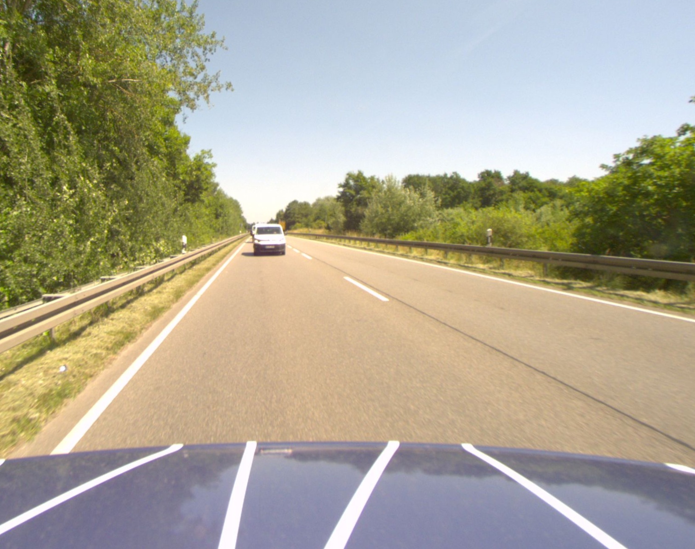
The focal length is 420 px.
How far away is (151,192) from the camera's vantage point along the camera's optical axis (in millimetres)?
17358

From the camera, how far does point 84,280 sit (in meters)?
8.66

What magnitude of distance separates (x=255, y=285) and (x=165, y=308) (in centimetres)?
390

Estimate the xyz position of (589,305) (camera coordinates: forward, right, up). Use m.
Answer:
(9.66, 4.53, -0.53)

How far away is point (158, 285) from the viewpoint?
10.3m

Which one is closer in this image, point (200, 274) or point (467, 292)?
point (467, 292)

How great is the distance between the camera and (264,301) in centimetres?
932

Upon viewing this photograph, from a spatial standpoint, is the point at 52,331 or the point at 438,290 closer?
the point at 52,331

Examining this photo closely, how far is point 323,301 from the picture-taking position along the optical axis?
31.2 ft

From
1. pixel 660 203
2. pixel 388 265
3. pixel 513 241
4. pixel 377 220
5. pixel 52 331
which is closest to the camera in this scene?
pixel 52 331

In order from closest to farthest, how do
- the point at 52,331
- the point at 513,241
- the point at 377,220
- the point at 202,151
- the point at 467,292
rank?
the point at 52,331, the point at 467,292, the point at 513,241, the point at 202,151, the point at 377,220

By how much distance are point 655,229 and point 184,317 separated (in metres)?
13.1

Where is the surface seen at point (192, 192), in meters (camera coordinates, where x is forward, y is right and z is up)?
(30.52, -12.14, 6.28)

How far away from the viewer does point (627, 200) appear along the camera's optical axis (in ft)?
42.1

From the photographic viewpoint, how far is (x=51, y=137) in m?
10.2

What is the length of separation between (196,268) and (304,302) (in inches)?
322

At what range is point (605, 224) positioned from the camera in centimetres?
1272

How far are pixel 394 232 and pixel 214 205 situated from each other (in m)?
27.9

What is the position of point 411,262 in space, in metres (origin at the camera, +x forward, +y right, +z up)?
(19.32, 2.48, 0.59)

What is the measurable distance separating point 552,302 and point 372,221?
35.3 m

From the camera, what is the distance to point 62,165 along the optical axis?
374 inches

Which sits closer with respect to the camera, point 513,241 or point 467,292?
point 467,292

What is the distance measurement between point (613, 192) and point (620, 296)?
363cm
